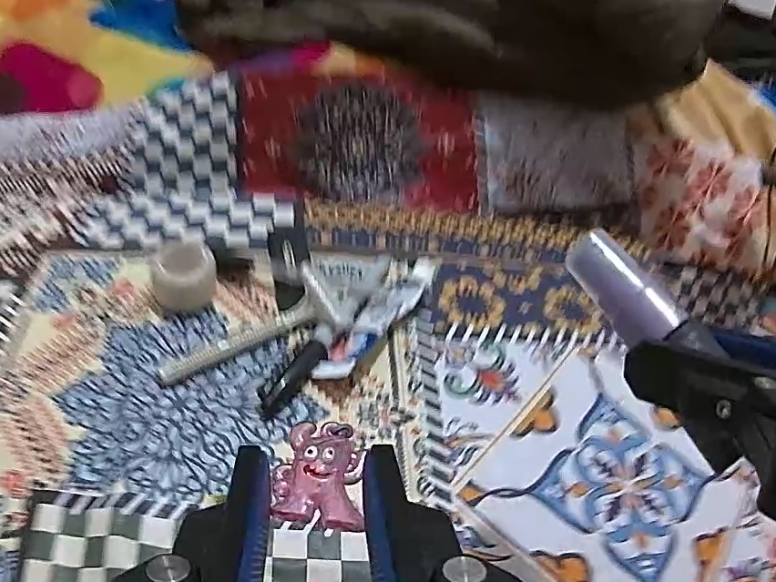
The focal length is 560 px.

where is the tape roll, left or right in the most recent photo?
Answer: left
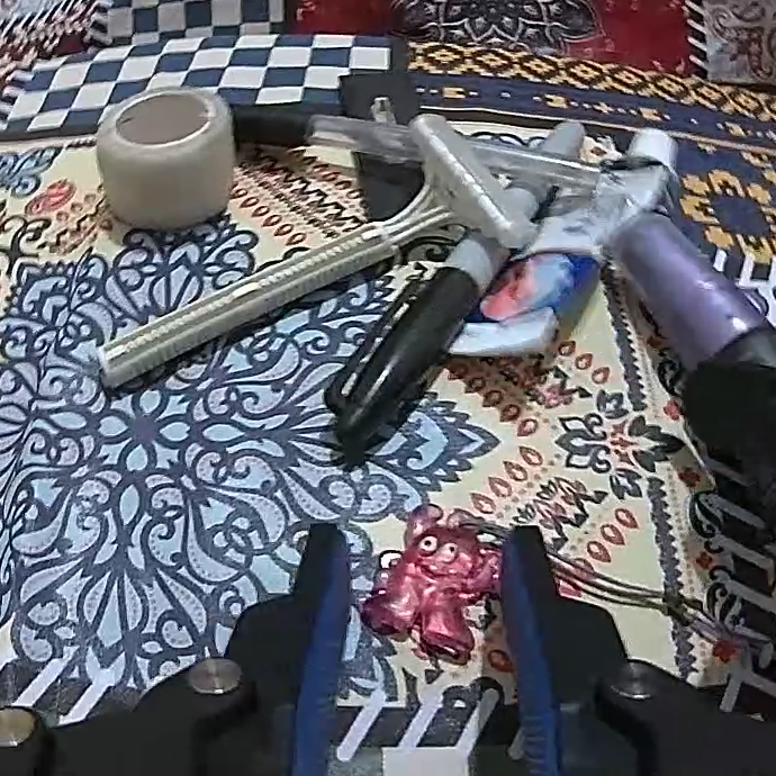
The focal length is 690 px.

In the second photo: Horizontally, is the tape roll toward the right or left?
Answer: left
